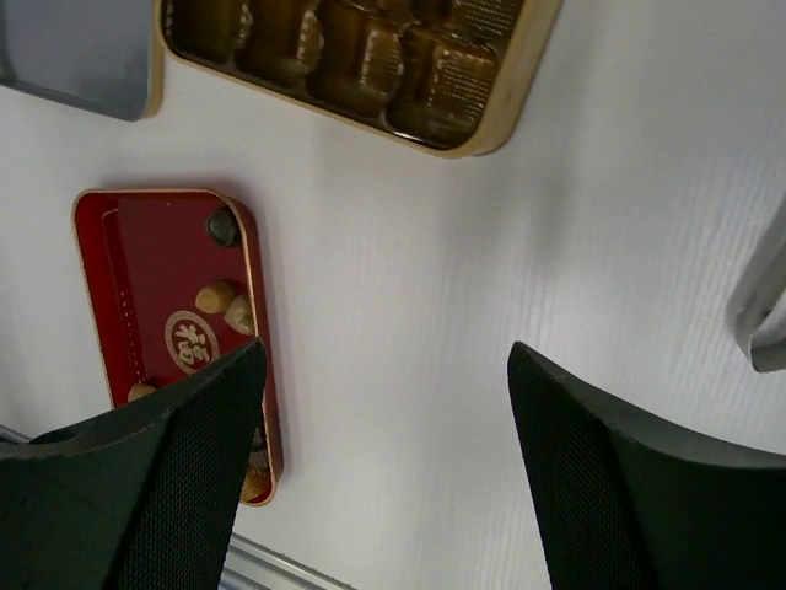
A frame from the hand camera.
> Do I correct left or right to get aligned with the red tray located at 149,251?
Left, no doubt.
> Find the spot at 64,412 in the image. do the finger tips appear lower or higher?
The finger tips are higher in the image.
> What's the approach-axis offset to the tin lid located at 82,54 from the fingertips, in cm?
26.3cm ahead.
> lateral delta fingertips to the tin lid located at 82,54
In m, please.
Something like 0.219m left.
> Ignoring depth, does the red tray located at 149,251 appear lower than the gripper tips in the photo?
No.
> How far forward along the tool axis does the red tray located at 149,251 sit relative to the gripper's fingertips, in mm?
Looks like 175mm.
